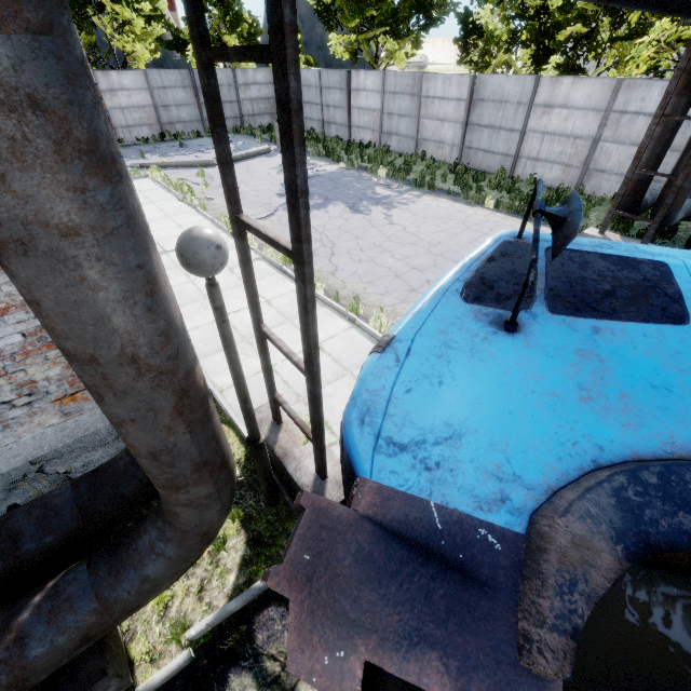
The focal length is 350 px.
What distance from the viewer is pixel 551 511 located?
1256 millimetres

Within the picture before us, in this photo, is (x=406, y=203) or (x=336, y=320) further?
(x=406, y=203)

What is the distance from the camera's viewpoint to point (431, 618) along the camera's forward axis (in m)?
1.10

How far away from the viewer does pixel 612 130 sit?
1242 cm

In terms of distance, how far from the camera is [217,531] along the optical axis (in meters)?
2.93

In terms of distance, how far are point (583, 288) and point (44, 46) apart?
3436 mm

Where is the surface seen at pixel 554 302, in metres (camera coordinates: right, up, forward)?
(1.84, 0.38, 3.04)

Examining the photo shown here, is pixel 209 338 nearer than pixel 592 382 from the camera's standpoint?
No

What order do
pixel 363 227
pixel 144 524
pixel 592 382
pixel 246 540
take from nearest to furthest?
pixel 592 382, pixel 144 524, pixel 246 540, pixel 363 227

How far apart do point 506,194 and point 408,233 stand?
6.05 metres

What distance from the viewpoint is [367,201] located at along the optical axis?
13.4 m

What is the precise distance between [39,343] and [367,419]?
11.5 ft

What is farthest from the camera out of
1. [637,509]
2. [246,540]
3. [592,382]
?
[246,540]

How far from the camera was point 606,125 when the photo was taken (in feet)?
41.0

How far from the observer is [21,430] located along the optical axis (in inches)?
141

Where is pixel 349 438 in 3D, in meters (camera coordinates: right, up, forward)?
(0.02, -0.41, 1.53)

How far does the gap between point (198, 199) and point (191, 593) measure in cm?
1375

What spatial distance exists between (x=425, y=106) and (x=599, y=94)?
783 centimetres

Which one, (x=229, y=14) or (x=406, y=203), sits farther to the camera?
(x=229, y=14)

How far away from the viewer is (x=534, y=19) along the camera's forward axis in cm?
1806

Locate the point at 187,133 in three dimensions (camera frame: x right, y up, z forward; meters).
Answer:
(-11.09, 14.88, 24.23)

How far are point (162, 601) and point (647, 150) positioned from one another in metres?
12.7

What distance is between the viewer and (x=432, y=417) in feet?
5.13
